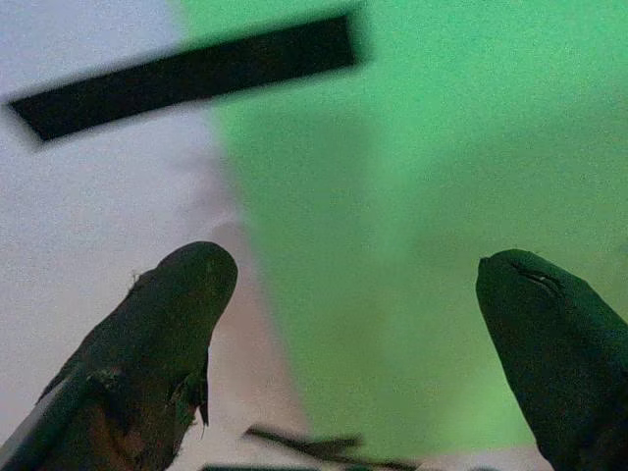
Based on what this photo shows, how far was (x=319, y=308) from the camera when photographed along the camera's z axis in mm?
179

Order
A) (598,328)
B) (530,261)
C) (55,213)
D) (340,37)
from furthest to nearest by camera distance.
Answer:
(55,213)
(340,37)
(530,261)
(598,328)

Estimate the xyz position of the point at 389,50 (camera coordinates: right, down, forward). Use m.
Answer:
(0.022, -0.056, 0.121)

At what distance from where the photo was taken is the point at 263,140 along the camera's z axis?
0.136 meters

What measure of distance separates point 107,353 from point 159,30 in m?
0.096

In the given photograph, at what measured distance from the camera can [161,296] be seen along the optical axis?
72mm

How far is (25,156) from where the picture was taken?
0.135 metres

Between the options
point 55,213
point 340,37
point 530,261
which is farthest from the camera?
point 55,213

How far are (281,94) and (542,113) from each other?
8.7 cm

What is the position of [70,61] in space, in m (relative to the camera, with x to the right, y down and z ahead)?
(-0.074, -0.052, 0.119)

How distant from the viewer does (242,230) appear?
155 millimetres

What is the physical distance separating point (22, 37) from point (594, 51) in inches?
6.74

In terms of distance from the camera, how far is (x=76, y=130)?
13.1cm

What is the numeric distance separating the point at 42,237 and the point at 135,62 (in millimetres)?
82

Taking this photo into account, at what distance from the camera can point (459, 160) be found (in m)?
0.142

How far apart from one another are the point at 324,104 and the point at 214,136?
38mm

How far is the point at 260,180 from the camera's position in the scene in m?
0.144

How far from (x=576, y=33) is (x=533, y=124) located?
0.092 ft

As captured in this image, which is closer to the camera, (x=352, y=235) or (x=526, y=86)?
(x=526, y=86)

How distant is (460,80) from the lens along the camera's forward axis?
12.7cm

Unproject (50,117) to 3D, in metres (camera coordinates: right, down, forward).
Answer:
(-0.086, -0.038, 0.128)

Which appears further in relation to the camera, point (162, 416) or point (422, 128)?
point (422, 128)

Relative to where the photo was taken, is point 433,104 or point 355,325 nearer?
point 433,104
